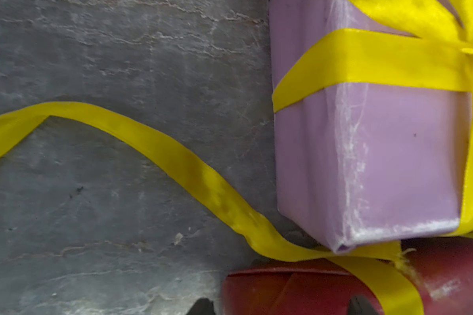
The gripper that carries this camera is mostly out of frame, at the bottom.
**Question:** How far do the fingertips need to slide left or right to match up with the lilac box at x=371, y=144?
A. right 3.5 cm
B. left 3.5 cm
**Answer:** A. right 3.5 cm

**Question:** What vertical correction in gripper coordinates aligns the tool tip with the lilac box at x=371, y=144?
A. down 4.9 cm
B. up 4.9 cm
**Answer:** B. up 4.9 cm

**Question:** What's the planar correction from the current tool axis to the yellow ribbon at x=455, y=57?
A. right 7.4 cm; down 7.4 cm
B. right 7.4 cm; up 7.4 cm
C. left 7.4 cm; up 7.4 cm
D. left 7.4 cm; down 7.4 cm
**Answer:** B. right 7.4 cm; up 7.4 cm

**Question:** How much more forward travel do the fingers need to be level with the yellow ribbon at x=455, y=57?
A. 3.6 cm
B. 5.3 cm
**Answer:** B. 5.3 cm

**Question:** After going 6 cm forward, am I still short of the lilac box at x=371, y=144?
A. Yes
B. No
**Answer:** B. No

